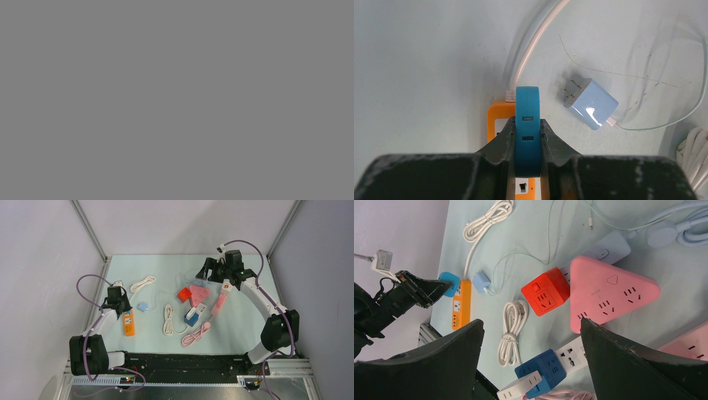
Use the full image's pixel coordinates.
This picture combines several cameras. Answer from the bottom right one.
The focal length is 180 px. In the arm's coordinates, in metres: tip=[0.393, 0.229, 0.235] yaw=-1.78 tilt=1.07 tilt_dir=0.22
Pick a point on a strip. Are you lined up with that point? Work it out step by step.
Strip: at (462, 309)
Going straight down, the gripper lands at: (599, 314)
Offset right in the picture: about -0.407 m
Offset up in the picture: about 0.002 m
Picture right, in the arm's axes = (cos(yaw), sin(yaw)) = (cos(-1.78), sin(-1.78)) = (-0.208, -0.978)
Picture up, in the arm's axes = (-sin(yaw), cos(yaw)) = (0.978, -0.208)
Move = offset right * picture right + offset up * picture up = -0.407 * (-0.208, -0.978) + 0.002 * (0.978, -0.208) = (0.087, 0.398) m
Target = tip + move = (0.393, 0.229) + (0.087, 0.398) = (0.480, 0.627) m
Length of the move = sqrt(0.087^2 + 0.398^2) = 0.407 m
Lined up (within 0.02 m)? 0.407 >= 0.02, so no
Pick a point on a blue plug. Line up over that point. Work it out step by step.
Blue plug: at (451, 278)
Going straight down, the gripper lands at: (599, 314)
Offset right in the picture: about -0.396 m
Offset up in the picture: about 0.092 m
Picture right, in the arm's axes = (cos(yaw), sin(yaw)) = (cos(-1.78), sin(-1.78)) = (-0.208, -0.978)
Picture up, in the arm's axes = (-sin(yaw), cos(yaw)) = (0.978, -0.208)
Move = offset right * picture right + offset up * picture up = -0.396 * (-0.208, -0.978) + 0.092 * (0.978, -0.208) = (0.172, 0.368) m
Target = tip + move = (0.393, 0.229) + (0.172, 0.368) = (0.565, 0.597) m
Length of the move = sqrt(0.172^2 + 0.368^2) = 0.406 m
Lined up before moving (within 0.02 m)? 0.406 >= 0.02, so no
